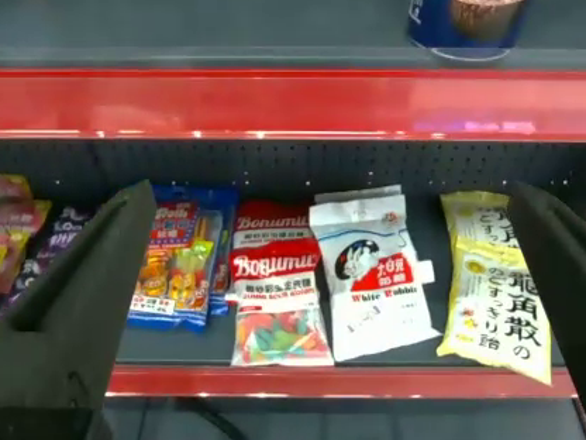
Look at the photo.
- true distance the spot at pixel (111, 134) to the spot at pixel (196, 378): 39.8 cm
- sensor-to-spot at pixel (196, 378) distance: 58.8 cm
- the spot at pixel (530, 343) ↔ the spot at pixel (452, 215) distance: 21.9 cm
- the spot at pixel (111, 134) distance from viewpoint: 27.8 cm
- farther item, the spot at pixel (490, 210) vs the spot at pixel (530, 343): the spot at pixel (490, 210)
